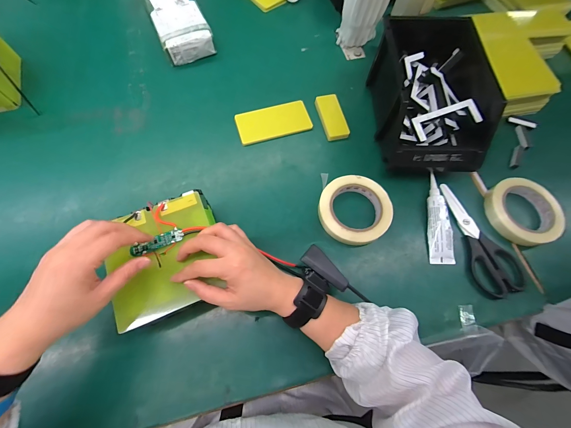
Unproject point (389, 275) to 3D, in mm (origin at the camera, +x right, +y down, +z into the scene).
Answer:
(155, 92, 390)

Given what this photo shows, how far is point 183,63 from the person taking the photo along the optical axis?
55.1 cm

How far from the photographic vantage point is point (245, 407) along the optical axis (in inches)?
15.87

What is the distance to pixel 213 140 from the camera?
1.603ft

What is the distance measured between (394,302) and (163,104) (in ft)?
1.766

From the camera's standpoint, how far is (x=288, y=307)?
30.9 centimetres

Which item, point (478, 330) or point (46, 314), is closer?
point (46, 314)

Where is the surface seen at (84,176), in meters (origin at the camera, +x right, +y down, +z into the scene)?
(-0.353, -0.066, 0.460)

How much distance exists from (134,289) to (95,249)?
0.259 ft

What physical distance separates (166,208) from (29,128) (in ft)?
1.219

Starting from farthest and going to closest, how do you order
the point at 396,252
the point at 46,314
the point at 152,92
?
the point at 152,92 → the point at 396,252 → the point at 46,314

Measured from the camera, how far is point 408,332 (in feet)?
0.993

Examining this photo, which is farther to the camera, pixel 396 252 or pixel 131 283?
pixel 396 252

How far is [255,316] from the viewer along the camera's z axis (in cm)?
37.3

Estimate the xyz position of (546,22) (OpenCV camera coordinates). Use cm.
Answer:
(55.2, -40.3, 55.3)

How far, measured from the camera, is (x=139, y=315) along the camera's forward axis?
31.0cm

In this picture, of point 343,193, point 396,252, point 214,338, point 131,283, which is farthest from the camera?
point 343,193

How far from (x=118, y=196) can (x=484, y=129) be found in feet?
1.975

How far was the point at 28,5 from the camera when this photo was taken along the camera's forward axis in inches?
22.98

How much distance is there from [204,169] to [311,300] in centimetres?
29.4

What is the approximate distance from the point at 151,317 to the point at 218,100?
1.336 feet

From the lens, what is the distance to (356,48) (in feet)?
1.884

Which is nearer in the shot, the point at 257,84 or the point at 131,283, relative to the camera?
the point at 131,283
